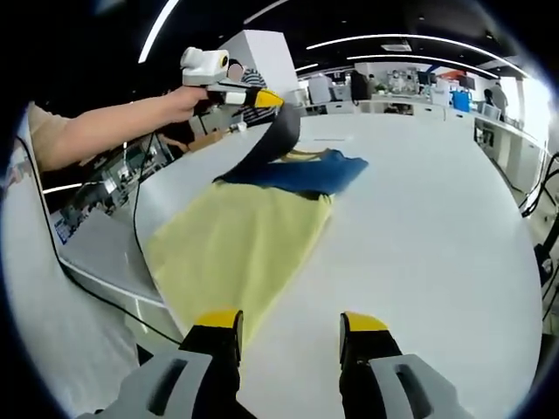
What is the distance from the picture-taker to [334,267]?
0.166 metres

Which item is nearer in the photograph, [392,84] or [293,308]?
[293,308]

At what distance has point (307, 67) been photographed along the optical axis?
4.323 meters

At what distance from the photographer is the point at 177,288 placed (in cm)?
19.2

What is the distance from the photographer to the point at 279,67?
2.369m

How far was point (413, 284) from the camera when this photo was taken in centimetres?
12.5

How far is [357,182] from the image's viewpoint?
0.277m

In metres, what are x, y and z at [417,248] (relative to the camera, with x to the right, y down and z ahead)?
(0.131, 0.023, 0.150)

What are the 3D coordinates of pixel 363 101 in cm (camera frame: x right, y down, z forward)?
(96.2, -154.0, 177.9)

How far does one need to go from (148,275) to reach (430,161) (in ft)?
1.898

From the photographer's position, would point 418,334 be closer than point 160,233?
Yes

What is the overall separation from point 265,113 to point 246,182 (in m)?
1.528

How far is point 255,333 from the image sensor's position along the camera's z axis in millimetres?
132

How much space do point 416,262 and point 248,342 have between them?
0.164 m

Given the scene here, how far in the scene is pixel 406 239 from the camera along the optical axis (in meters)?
0.163

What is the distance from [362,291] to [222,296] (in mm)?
133

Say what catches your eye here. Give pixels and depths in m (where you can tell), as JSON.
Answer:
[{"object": "black cable", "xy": [137, 216]}, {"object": "plain white table", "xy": [419, 227], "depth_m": 0.169}, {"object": "garment", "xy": [249, 236], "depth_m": 0.237}]

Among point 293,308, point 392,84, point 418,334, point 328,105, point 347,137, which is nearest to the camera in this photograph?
point 418,334
